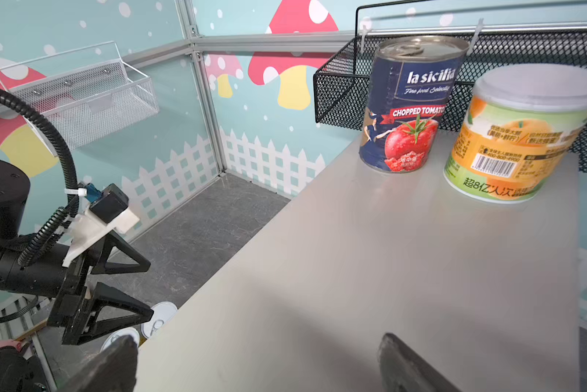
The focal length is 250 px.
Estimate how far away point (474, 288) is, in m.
0.172
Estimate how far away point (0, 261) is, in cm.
24.9
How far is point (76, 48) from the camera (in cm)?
58.4
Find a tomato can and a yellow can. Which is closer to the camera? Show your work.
Tomato can: pixel (416, 63), depth ≈ 20.7 cm
Yellow can: pixel (533, 105), depth ≈ 17.6 cm
Comparison: 17.6 < 20.7
Closer: yellow can
